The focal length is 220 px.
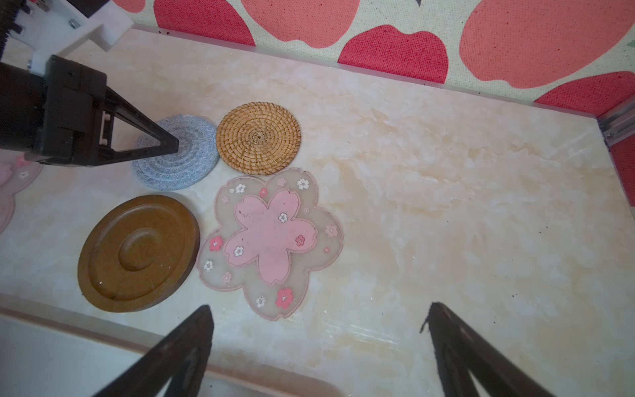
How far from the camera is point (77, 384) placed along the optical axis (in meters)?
0.19

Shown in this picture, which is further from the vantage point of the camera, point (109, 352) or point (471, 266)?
point (471, 266)

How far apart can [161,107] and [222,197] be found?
16.6 centimetres

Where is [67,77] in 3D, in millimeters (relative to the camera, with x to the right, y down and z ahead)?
(-177, -75, 156)

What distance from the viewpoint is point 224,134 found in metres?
0.29

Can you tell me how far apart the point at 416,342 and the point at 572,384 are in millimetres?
142

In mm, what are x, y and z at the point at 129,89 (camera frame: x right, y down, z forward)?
(-275, -139, 323)

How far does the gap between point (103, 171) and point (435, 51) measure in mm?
486

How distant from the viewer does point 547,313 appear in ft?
0.74

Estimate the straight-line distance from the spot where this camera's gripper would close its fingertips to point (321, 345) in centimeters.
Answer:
13.9

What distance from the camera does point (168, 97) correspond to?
0.32 metres

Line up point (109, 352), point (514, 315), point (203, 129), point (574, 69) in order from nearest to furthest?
point (109, 352), point (514, 315), point (203, 129), point (574, 69)

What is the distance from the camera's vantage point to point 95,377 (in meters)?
0.19

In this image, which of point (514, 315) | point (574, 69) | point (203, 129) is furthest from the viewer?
point (574, 69)

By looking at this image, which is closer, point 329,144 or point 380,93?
point 329,144

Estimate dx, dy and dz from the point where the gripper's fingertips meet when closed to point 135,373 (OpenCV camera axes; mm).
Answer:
(-52, -3, -32)

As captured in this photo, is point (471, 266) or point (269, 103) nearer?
point (471, 266)

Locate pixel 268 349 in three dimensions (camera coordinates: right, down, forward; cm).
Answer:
(-4.6, 13.4, 20.4)

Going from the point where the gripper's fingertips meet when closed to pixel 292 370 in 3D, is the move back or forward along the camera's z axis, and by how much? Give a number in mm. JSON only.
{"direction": "forward", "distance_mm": 103}

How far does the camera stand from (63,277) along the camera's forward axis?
0.726 feet

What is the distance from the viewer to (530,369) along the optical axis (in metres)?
0.21

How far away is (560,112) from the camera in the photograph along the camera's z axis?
0.34m

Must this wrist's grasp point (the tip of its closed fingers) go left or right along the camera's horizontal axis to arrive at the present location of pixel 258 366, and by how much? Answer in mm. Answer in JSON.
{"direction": "left", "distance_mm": 55}

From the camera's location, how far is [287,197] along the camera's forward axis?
0.869 ft

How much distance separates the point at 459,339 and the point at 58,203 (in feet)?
1.27

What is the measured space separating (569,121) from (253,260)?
0.48 m

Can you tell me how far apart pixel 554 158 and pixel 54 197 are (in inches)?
24.78
